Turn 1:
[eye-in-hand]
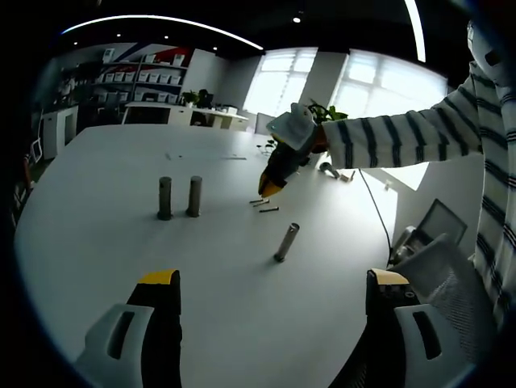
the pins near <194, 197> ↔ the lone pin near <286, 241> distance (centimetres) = 15
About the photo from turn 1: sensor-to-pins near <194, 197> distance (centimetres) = 25
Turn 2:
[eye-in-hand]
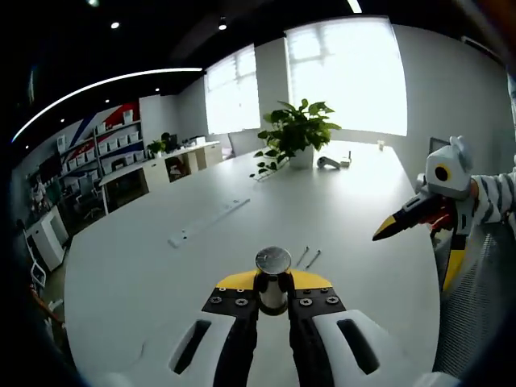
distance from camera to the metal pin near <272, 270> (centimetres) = 9
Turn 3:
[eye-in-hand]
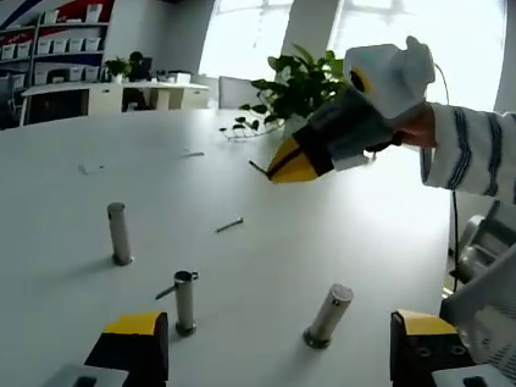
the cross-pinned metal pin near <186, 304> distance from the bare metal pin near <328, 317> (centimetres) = 11
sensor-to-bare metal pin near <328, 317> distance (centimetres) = 18
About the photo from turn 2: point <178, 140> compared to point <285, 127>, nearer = point <285, 127>
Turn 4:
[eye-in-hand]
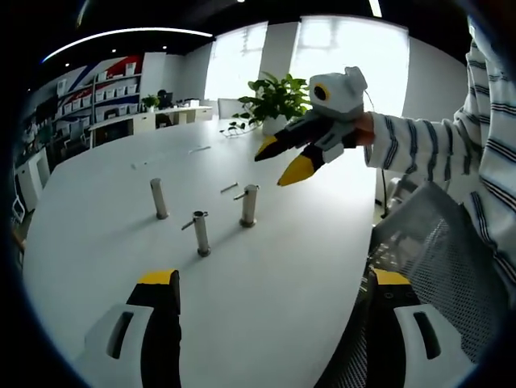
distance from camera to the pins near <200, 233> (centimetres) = 19
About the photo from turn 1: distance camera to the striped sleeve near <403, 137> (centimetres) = 24
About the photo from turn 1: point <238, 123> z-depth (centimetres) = 306
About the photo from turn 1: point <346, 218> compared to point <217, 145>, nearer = point <346, 218>
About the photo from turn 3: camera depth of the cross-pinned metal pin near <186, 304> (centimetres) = 18
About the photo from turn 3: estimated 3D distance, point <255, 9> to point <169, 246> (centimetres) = 385
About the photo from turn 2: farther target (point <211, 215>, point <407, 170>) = point <407, 170>
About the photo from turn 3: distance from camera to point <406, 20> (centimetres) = 179
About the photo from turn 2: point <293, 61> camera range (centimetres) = 209
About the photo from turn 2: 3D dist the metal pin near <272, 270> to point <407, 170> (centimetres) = 254
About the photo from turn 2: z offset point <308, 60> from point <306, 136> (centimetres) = 121
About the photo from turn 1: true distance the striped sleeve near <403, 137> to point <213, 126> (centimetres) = 376
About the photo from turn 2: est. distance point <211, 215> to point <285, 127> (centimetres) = 54
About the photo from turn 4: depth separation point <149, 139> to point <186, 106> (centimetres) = 238
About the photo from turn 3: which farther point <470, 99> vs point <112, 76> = point <112, 76>
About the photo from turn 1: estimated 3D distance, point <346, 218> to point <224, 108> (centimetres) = 380
